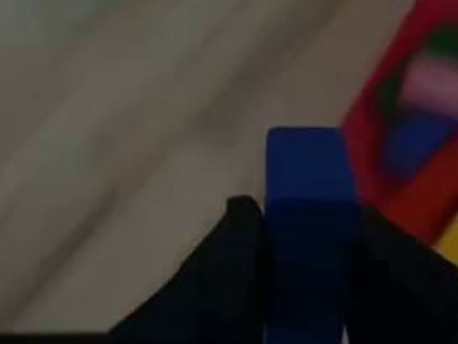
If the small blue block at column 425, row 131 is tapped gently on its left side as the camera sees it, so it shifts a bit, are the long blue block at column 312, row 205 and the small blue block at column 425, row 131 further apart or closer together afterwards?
further apart
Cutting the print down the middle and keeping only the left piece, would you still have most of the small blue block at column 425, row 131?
no
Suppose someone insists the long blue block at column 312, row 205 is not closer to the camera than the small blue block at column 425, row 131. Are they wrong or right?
wrong
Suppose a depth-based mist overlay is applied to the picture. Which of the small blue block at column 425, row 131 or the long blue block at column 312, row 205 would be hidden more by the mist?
the small blue block
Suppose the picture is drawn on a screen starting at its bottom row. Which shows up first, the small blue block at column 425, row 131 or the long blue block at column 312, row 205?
the long blue block
